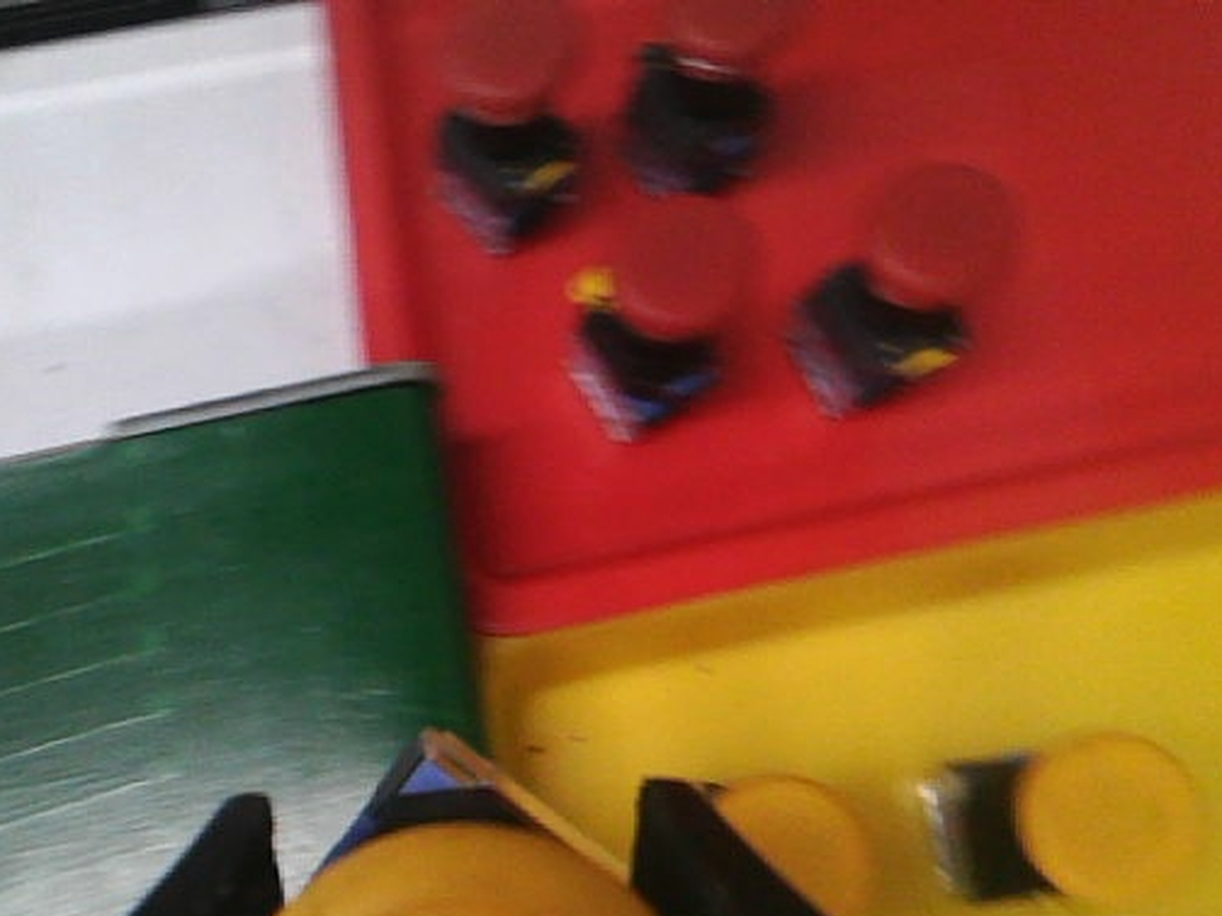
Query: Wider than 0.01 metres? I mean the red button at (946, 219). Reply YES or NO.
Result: YES
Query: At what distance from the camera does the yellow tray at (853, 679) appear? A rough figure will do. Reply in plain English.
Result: Along the camera's viewing axis, the yellow tray at (853, 679) is 0.34 metres out.
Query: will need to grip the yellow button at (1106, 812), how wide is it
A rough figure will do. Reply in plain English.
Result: Width-wise, the yellow button at (1106, 812) comes in at 0.04 metres.
